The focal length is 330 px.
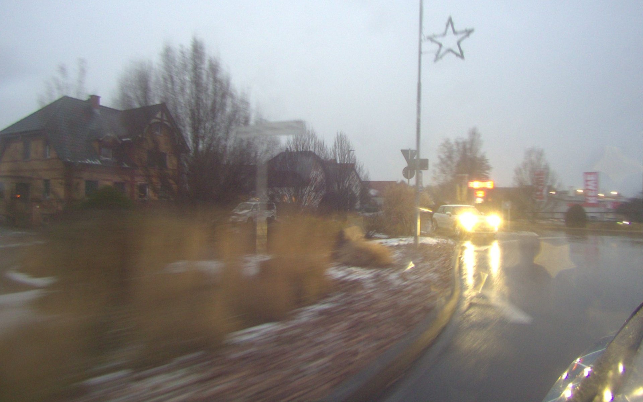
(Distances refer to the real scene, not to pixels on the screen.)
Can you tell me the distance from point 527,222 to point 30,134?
2979 cm

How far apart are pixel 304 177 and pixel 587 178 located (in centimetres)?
3941

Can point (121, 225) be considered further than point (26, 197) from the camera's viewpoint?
No

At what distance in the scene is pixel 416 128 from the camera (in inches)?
385

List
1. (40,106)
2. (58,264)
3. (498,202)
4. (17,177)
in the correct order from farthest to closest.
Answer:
(498,202)
(40,106)
(17,177)
(58,264)

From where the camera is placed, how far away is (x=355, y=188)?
27.3m

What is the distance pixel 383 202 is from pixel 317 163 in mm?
7968

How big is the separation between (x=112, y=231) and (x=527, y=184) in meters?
28.2

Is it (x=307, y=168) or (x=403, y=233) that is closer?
(x=403, y=233)

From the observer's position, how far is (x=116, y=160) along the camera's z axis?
1000cm

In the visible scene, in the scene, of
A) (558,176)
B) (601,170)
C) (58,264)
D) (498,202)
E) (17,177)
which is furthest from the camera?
(601,170)

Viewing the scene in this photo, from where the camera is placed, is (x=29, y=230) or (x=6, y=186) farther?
(x=6, y=186)

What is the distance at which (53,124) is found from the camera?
382 inches

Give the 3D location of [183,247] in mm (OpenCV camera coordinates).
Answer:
(-1754, 629, 4343)

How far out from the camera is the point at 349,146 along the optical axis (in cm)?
2631

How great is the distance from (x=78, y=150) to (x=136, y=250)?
9.62m

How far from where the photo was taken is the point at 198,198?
11.2 meters

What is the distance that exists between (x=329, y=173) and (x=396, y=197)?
9.01 meters

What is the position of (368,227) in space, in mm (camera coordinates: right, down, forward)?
(1896, 1086, 12269)

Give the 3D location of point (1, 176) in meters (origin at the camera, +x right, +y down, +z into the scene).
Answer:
(-9.31, -0.59, 9.80)

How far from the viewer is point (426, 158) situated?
9809 mm

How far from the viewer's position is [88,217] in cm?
526

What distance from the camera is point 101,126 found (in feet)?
32.7
